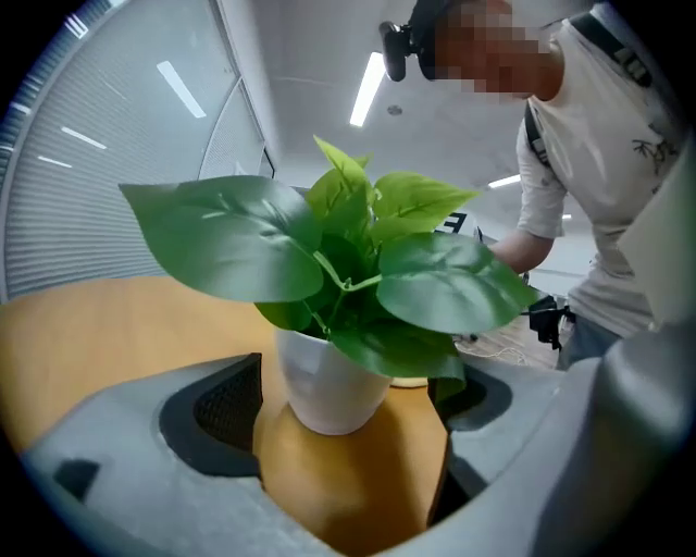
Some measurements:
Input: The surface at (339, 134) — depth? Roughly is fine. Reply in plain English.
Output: The surface at (339, 134) lies at roughly 9 ft from the camera.
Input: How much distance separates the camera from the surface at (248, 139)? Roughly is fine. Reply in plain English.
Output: The distance from the camera to the surface at (248, 139) comes out to 4 ft.
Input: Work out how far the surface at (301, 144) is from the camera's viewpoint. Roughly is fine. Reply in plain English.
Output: The camera is separated from the surface at (301, 144) by 9 ft.
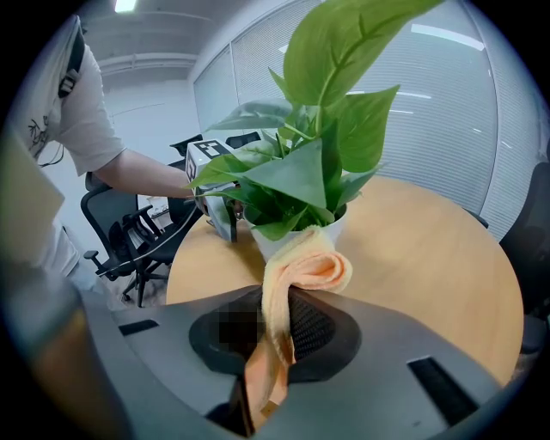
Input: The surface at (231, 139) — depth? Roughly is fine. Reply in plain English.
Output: The surface at (231, 139) lies at roughly 4 ft from the camera.
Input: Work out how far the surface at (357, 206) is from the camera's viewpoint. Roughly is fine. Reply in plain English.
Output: The camera is separated from the surface at (357, 206) by 1 ft.
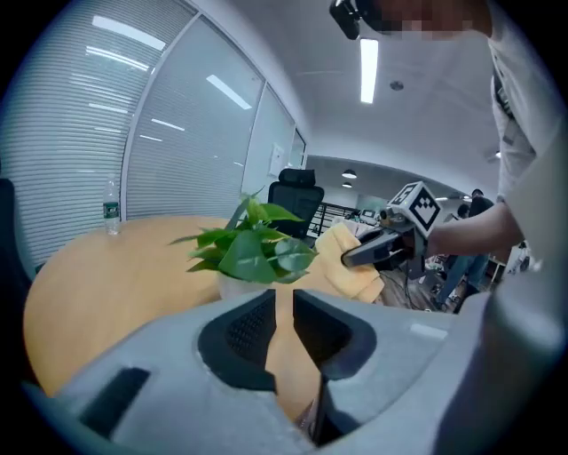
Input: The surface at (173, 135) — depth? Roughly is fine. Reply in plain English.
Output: The surface at (173, 135) lies at roughly 2 ft from the camera.
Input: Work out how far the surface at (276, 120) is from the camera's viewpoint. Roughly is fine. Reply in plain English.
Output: The camera is separated from the surface at (276, 120) by 5 ft.
